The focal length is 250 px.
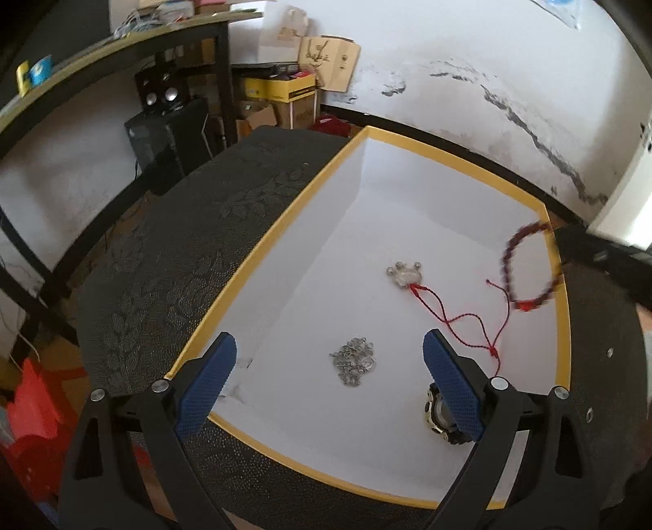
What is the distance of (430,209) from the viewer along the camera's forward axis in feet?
1.004

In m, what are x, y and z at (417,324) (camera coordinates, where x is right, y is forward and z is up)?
(0.092, 0.238, -0.061)

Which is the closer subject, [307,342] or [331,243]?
[307,342]

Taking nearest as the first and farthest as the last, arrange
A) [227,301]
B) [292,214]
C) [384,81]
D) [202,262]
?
1. [227,301]
2. [292,214]
3. [202,262]
4. [384,81]

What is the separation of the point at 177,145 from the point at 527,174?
1899 millimetres

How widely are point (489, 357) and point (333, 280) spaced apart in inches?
7.61

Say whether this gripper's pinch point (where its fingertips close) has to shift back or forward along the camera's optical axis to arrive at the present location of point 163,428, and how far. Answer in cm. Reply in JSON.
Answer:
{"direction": "back", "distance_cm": 8.4}

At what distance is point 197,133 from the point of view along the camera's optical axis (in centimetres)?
78.6

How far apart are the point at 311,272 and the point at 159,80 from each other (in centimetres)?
93.5

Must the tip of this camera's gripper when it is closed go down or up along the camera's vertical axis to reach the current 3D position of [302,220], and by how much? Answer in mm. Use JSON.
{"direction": "up", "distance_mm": 69}

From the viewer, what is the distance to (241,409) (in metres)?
0.175

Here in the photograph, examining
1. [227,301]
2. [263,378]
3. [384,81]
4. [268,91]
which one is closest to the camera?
[227,301]

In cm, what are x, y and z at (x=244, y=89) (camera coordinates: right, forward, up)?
(-43.5, 103.6, 92.9)

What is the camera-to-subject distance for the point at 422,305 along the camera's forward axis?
0.250 meters

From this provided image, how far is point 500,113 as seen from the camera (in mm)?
989

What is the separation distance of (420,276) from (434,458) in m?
0.194

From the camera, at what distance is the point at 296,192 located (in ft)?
1.134

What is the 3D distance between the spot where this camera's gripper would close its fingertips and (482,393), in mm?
85

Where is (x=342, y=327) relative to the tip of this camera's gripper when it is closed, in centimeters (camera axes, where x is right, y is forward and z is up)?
(1.6, 10.2, -2.6)

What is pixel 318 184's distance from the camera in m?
0.198

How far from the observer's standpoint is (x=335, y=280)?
0.860 feet

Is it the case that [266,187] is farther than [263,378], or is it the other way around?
[266,187]

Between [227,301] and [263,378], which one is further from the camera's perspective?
[263,378]

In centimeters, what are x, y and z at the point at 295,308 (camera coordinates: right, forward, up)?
(-3.1, 24.1, -4.3)

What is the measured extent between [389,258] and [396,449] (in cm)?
20.4

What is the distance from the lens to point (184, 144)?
760 mm

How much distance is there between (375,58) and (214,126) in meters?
1.011
